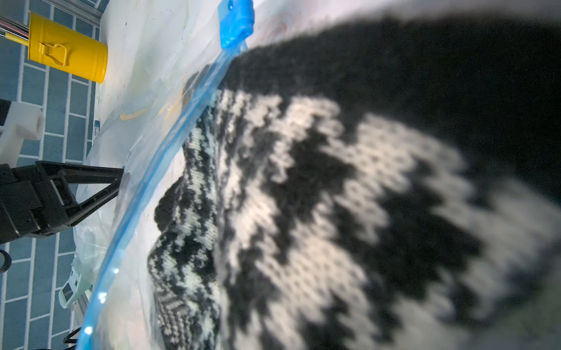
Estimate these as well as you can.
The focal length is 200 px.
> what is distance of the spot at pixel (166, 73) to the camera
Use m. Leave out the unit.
0.26
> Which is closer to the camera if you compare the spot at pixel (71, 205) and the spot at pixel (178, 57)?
spot at pixel (71, 205)
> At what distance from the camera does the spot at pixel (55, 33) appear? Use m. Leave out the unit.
0.40
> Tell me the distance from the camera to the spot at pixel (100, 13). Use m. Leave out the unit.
0.56
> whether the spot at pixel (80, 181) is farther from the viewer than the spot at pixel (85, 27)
no
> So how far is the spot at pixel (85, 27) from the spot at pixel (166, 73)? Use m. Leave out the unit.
0.58
